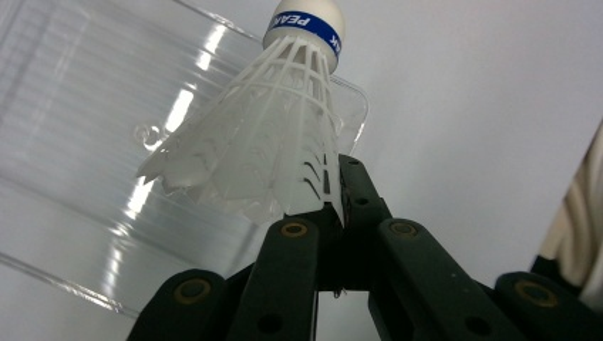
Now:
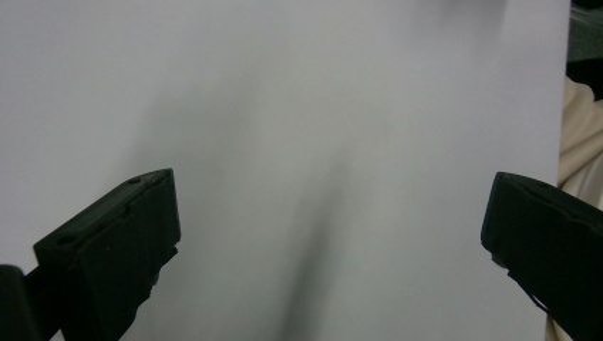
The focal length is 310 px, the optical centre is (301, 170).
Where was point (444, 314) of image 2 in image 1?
[520, 119]
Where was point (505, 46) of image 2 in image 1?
out of view
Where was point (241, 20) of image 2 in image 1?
out of view
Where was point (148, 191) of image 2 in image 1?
on the gripper
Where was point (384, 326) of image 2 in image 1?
[479, 118]
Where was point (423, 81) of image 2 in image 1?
out of view
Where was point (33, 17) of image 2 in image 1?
out of view
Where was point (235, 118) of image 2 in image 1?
out of view
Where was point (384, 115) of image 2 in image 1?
out of view
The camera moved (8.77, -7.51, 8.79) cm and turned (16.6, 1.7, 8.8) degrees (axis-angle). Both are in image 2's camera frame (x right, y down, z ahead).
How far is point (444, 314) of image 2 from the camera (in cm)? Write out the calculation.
Same point in image 1: (520, 119)
Lens distortion: small
With the camera's turn undone = (520, 119) rotated by (-16.6, -1.7, -8.8) degrees = (499, 178)
Shift in y = 178 - 314 = -136 px
Pixels from centre = 178 - 170 = 8 px
Depth = (focal length × move down - pixels from centre × move ahead) / shift = (310 × (-7.51) - 8 × 8.79) / (-136) = (-2328.1 - 70.32) / (-136) = -2398.42 / (-136) = 17.6 cm
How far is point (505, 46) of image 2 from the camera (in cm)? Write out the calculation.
Same point in image 1: out of view, so can't triangulate
Depth by eye ≈ 22.5 cm
